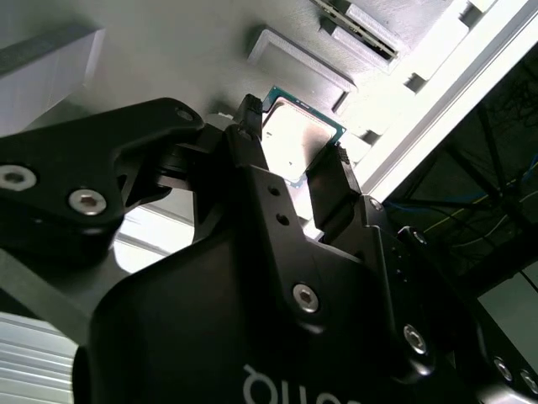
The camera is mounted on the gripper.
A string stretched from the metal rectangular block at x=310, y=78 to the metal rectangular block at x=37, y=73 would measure 11.9 cm.
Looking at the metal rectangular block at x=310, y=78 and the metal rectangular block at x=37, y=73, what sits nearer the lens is the metal rectangular block at x=37, y=73.
